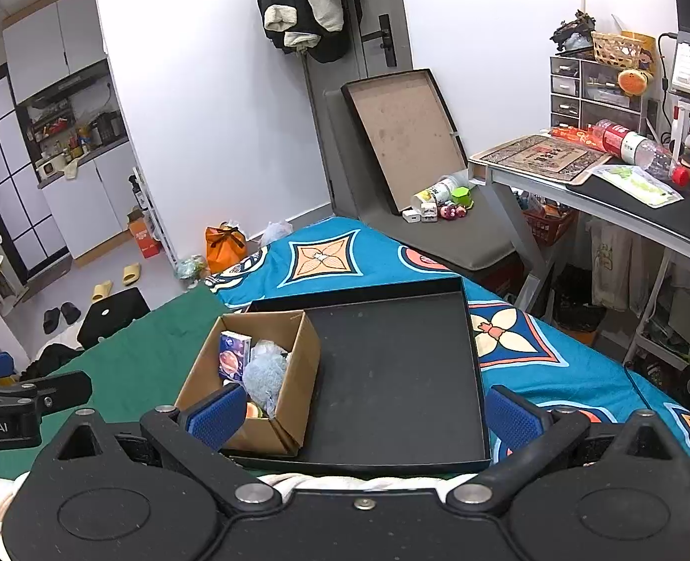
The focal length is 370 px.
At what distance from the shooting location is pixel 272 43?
57.92 inches

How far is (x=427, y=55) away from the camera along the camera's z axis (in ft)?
3.359

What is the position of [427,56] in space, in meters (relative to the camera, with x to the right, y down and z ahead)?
(0.256, -0.733, 1.030)

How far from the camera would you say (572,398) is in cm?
41.3

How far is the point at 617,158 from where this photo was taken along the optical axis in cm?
50.3

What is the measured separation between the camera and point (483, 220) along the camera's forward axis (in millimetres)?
903

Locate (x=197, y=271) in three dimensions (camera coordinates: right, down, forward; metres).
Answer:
(-0.667, -0.044, 1.590)

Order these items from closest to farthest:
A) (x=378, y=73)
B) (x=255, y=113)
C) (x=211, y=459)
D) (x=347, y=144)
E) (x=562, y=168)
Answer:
(x=211, y=459), (x=562, y=168), (x=347, y=144), (x=378, y=73), (x=255, y=113)

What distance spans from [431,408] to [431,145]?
851mm

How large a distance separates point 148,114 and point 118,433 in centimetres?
167.4

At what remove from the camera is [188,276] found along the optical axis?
1.565 meters

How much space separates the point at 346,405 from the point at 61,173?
8.868 feet

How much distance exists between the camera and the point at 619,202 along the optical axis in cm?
38.4

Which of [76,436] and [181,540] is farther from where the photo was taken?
[76,436]

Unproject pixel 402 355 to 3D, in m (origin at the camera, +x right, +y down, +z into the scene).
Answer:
(0.087, 0.113, 0.552)

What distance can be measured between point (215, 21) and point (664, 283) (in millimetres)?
1866

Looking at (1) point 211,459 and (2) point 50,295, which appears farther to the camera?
(2) point 50,295

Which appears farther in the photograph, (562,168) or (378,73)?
(378,73)

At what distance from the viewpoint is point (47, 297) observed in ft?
6.875

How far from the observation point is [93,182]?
7.128 feet

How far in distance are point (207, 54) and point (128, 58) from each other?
358 mm

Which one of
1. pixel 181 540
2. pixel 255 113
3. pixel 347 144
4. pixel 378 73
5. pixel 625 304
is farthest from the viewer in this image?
pixel 255 113

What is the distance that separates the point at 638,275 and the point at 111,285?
241.3 centimetres
